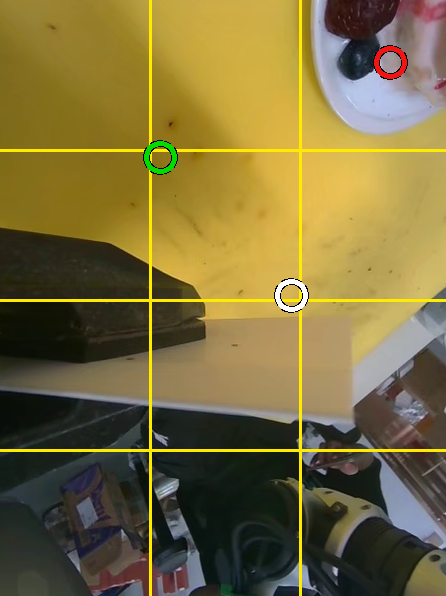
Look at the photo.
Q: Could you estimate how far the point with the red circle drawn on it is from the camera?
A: around 131 millimeters
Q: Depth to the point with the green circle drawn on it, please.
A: around 126 millimeters
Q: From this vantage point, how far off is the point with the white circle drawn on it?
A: around 240 millimeters
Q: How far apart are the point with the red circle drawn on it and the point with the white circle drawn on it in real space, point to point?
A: around 135 millimeters
